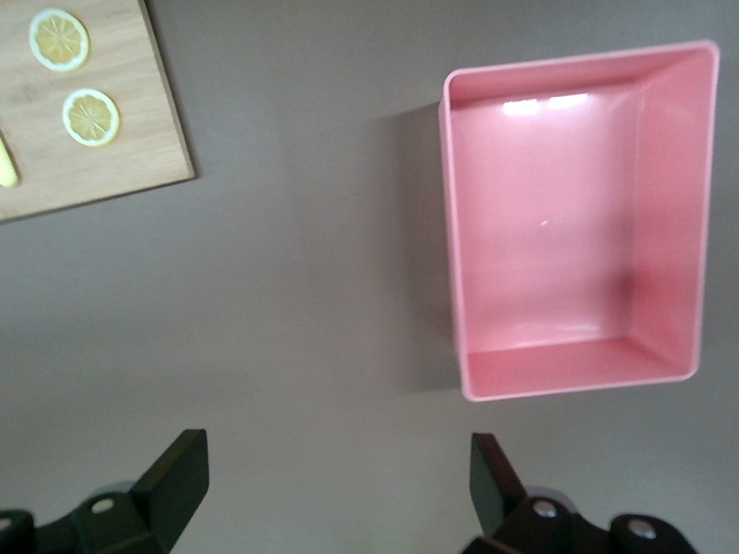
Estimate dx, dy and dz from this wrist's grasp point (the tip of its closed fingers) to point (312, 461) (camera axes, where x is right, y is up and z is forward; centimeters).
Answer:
(-6.9, -18.2, 42.5)

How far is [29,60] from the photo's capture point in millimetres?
464

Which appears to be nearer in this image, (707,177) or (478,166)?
(707,177)

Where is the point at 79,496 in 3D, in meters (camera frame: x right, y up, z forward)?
(-0.398, -0.296, 0.600)

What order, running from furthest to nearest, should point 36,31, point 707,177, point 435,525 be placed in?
point 435,525 > point 36,31 > point 707,177

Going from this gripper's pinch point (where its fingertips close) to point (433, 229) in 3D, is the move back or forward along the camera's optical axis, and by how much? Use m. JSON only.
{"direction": "forward", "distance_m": 0.356}

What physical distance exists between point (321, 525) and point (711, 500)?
53.3 centimetres

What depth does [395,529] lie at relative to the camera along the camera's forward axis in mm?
614

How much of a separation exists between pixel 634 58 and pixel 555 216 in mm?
174

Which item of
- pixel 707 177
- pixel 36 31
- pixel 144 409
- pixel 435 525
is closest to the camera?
pixel 707 177

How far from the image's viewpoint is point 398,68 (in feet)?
1.577

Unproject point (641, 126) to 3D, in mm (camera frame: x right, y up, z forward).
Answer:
(299, 170, 492)

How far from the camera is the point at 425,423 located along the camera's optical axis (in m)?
0.577

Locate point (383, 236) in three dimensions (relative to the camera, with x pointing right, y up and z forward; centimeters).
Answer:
(1.3, 5.0, 52.2)

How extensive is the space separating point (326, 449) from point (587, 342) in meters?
0.359

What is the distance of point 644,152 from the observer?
1.611 ft

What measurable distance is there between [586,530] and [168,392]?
1.850 feet

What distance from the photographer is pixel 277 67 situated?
1.575 ft

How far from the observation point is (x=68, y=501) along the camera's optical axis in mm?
601

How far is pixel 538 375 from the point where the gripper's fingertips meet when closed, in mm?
380

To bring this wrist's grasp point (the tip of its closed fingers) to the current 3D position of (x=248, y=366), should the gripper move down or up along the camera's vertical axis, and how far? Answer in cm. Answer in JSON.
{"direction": "down", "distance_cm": 5.0}

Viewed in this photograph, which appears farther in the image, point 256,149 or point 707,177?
point 256,149

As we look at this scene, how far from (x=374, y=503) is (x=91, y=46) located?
639 mm

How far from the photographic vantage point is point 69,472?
0.592m

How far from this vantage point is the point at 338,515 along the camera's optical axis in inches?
23.95

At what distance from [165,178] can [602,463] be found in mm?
652

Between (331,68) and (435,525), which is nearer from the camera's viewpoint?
(331,68)
